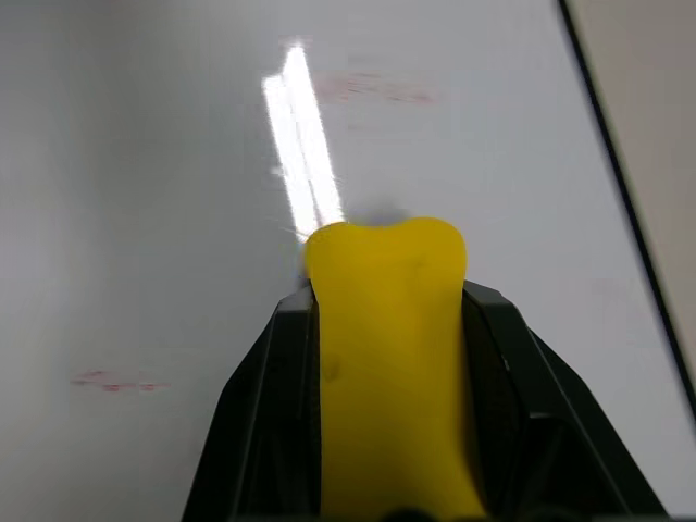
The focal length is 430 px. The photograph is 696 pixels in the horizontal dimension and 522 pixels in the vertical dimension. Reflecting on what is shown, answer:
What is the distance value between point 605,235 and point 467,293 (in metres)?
0.065

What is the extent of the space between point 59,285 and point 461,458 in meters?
0.095

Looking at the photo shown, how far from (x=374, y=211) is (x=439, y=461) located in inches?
2.58

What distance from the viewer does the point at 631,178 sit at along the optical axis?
129 millimetres

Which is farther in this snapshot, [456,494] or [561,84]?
[561,84]

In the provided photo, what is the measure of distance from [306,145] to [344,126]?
0.040 ft

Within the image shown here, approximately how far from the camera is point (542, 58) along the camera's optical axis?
131mm

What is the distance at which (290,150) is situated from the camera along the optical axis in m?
0.115

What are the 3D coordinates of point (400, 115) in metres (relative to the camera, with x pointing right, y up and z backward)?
(0.017, 0.041, -0.122)

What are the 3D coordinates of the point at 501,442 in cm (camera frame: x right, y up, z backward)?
(2.5, -2.8, -6.7)

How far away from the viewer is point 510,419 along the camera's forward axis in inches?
2.53

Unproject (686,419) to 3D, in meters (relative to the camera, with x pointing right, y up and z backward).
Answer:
(0.099, -0.046, -0.122)

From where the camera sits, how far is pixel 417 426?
76mm

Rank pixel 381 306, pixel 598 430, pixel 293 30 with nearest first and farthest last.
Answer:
1. pixel 598 430
2. pixel 381 306
3. pixel 293 30

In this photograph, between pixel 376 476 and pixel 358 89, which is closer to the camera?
pixel 376 476

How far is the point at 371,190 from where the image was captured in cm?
11.8

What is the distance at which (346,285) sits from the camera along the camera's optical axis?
0.087 meters

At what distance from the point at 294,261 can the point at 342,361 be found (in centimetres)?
3.8

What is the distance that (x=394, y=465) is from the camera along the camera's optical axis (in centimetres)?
7.3

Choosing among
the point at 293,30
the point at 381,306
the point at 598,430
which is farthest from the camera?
the point at 293,30

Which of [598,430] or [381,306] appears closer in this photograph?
[598,430]

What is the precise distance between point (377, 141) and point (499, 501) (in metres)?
0.090

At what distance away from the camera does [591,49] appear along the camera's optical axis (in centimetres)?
13.4
